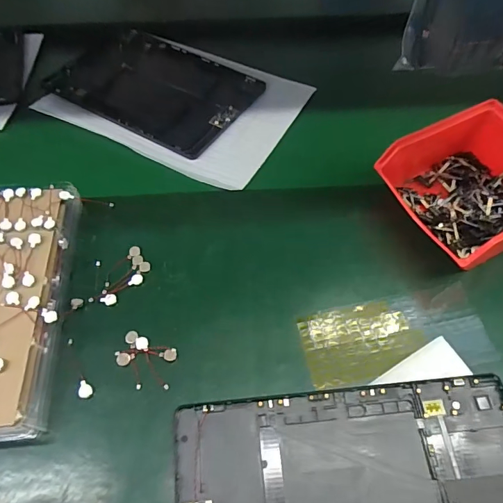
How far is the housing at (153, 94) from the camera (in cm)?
50.5
